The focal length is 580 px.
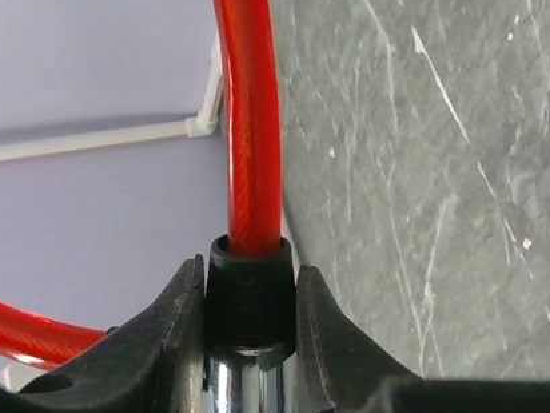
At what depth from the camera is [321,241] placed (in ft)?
2.08

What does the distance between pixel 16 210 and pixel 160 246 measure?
0.700 feet

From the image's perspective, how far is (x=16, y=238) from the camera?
2.690 feet

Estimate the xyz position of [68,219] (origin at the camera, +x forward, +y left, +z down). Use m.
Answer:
(0.850, 0.302, 0.020)

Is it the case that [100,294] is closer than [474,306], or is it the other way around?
[474,306]

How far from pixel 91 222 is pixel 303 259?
348 mm

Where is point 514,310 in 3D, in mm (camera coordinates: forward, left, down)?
(365, -152, 66)

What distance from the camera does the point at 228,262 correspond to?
0.12 metres

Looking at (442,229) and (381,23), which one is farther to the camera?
(381,23)

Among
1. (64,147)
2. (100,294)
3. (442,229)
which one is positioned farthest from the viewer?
(64,147)

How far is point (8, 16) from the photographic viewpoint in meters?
0.67

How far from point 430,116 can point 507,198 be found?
0.09 metres

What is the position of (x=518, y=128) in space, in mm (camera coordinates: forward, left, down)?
(338, -143, -45)

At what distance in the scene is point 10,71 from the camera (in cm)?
75.2

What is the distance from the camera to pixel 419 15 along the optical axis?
0.41m

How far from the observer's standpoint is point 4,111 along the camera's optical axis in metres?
0.82

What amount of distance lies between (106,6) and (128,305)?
396mm

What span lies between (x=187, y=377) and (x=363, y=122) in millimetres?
451

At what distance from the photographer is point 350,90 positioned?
0.52 m

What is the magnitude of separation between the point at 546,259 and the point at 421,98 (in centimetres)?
15.1

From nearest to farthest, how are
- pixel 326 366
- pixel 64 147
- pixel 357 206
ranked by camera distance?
pixel 326 366 < pixel 357 206 < pixel 64 147

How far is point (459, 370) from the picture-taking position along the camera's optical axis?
0.43 meters
